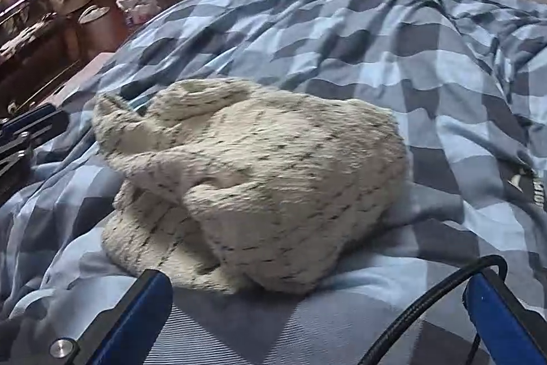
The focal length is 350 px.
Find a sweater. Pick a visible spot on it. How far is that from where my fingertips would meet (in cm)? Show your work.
Where the fingertips would meet: pixel (324, 265), depth ≈ 12.9 cm
Sweater: pixel (263, 173), depth ≈ 16.4 cm
Ahead = object depth - fingertip depth = 16.4 - 12.9 = 3.5 cm
Right of the fingertips ≈ -2.9 cm
Down from the fingertips ≈ -3.5 cm
Distance = sqrt(ahead^2 + right^2 + down^2) = sqrt(3.5^2 + (-2.9)^2 + (-3.5)^2) = 5.7 cm
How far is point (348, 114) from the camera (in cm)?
20.7
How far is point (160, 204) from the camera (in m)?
0.220
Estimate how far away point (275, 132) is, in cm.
18.1
